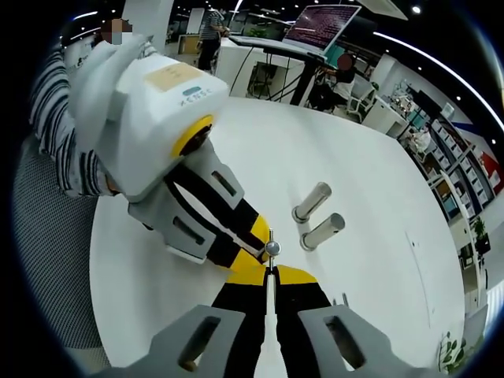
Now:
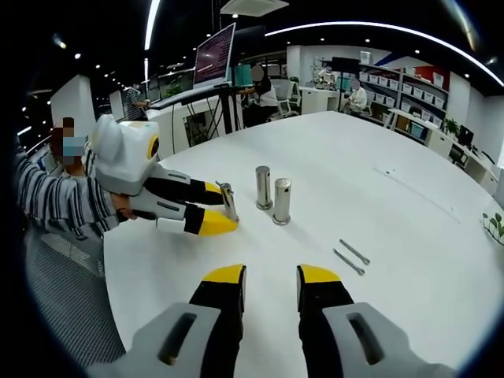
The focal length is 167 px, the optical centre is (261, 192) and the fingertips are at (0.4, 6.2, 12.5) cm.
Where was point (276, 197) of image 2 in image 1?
[321, 228]
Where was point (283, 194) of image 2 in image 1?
[329, 232]
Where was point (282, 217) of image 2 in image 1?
[311, 244]
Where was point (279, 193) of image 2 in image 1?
[327, 228]
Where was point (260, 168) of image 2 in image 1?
[323, 187]
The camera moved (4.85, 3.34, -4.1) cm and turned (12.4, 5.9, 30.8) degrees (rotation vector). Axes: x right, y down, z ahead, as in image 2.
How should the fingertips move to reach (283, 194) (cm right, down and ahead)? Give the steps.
Same point in image 1: (329, 232)
Lens distortion: too large to triangulate
Depth: about 19.9 cm
Right of the camera = (x - centre x) * depth / focal length = (283 - 261) * 19.9 / 167 = 2.6 cm
Down from the camera = (y - centre y) * depth / focal length = (194 - 192) * 19.9 / 167 = 0.2 cm
Offset = (right, down, depth) - fingertips = (2.6, 0.2, 19.9) - (0.4, 6.2, 12.5) = (2.2, -6.0, 7.4) cm
Would closing now pinch that exact spot? no
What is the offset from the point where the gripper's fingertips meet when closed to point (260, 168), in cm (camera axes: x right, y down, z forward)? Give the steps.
Same point in image 1: (323, 187)
Lens distortion: small
Without the rotation = (323, 187) rotated by (-12.4, -5.9, -30.8) degrees = (303, 196)
Disparity in x = 303 - 260 = 43 px
Pixels from centre = 303 - 261 = 42 px
Depth = (focal length * move right - pixels from centre * move ahead) / disparity = (167 * 4.85 - 42 * (-4.1)) / 43 = (809.95 - (-172.2)) / 43 = 982.15 / 43 = 22.8 cm
Right of the camera = (x - centre x) * depth / focal length = (260 - 261) * 22.8 / 167 = -0.1 cm
Down from the camera = (y - centre y) * depth / focal length = (168 - 192) * 22.8 / 167 = -3.3 cm
Offset = (right, down, depth) - fingertips = (-0.1, -3.3, 22.8) - (0.4, 6.2, 12.5) = (-0.5, -9.5, 10.3) cm
Would closing now pinch that exact spot? no
